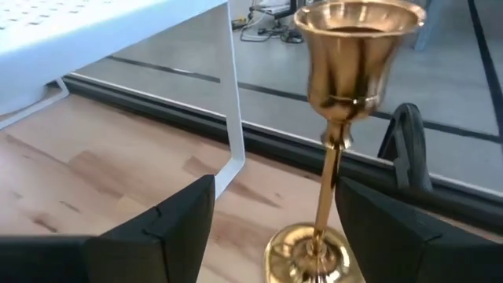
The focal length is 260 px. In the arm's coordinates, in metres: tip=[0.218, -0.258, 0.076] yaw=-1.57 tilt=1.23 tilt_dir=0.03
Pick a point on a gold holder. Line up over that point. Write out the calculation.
Gold holder: pixel (315, 246)
Going straight down, the gripper lands at: (277, 271)
Offset right in the picture ≈ 0.022 m
Offset up in the picture ≈ 0.003 m
Picture right, in the arm's axes = (cos(yaw), sin(yaw)) = (cos(-1.57), sin(-1.57)) = (0.001, -1.000)
Picture up, in the arm's axes = (-sin(yaw), cos(yaw)) = (1.000, 0.001)
Move = offset right × picture right + offset up × picture up = 0.022 × (0.001, -1.000) + 0.003 × (1.000, 0.001) = (0.003, -0.022) m
New position = tip + move = (0.218, -0.258) + (0.003, -0.022) = (0.221, -0.280) m
Length of the move = √(0.003² + (-0.022)²) = 0.022 m
Lined up before moving (within 0.02 m)? 0.022 ≥ 0.02, so no
